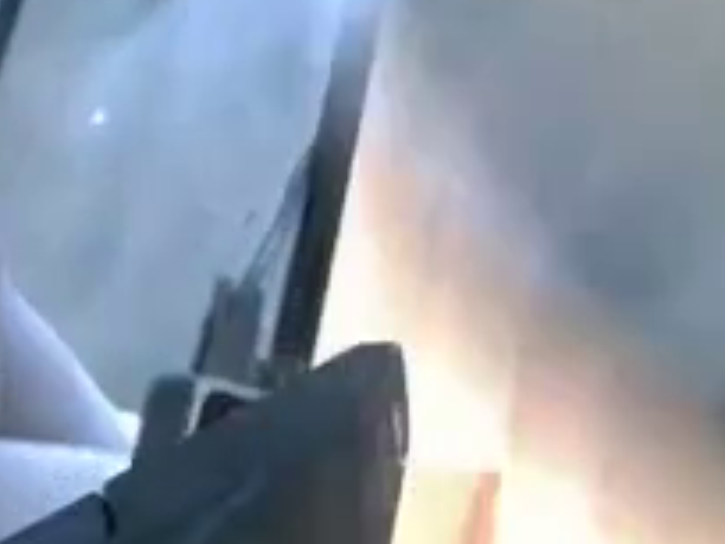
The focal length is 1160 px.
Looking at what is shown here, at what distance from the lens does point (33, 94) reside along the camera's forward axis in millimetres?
2137

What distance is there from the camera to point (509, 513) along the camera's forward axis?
1.358ft

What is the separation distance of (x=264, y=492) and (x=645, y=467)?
1.076 ft

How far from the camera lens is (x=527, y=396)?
1.388 feet

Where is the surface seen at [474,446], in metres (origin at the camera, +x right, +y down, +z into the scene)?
(0.042, 0.064, 0.430)

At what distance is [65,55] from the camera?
83.62 inches

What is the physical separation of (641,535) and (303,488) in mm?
320

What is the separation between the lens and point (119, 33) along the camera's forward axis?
2.057 m

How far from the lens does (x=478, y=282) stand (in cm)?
45.0

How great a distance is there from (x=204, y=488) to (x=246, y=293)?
40.9cm

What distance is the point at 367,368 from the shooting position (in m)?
0.101

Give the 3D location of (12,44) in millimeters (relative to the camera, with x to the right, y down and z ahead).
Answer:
(-594, -407, 2228)

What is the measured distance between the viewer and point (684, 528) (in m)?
0.373

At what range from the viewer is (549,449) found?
0.411 m

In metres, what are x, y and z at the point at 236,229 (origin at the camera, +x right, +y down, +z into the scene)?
(-0.166, -0.063, 1.741)
